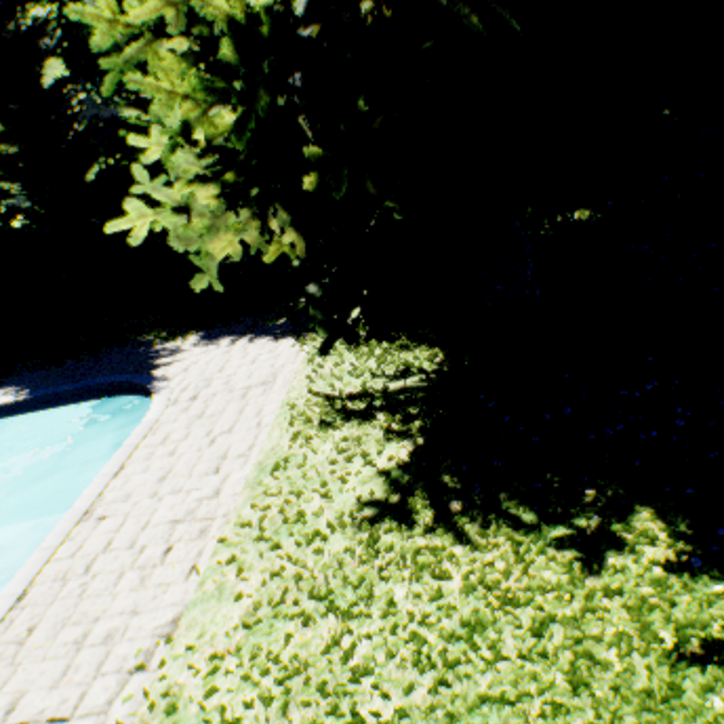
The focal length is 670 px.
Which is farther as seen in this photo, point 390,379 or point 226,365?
point 226,365

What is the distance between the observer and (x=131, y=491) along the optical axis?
9.75 meters

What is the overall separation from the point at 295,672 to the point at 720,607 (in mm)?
3529

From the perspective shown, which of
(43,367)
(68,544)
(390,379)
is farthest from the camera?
(43,367)

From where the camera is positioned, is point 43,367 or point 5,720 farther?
point 43,367

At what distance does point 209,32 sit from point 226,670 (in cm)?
882

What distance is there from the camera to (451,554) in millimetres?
6699

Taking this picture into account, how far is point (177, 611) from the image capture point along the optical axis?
7.12 meters

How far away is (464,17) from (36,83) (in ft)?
62.2

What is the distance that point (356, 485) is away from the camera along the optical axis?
8.36 metres

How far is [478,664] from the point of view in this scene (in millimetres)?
5517

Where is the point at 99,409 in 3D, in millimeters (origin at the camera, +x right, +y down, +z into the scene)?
(-5712, 1028, 14832)

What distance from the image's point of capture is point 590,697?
16.4 ft

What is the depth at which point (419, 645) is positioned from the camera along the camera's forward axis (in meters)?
5.80

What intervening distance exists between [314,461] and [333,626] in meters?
3.04

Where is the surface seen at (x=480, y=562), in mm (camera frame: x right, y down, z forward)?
(1127, 1894, 6411)

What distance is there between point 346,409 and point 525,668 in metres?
5.35

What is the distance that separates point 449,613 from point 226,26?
5.57m

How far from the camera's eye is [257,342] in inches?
563

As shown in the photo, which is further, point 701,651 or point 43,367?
point 43,367

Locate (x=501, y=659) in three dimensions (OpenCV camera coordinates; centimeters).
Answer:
(113, 240, 551)

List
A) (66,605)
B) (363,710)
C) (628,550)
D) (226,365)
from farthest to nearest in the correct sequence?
1. (226,365)
2. (66,605)
3. (628,550)
4. (363,710)

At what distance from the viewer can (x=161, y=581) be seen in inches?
301
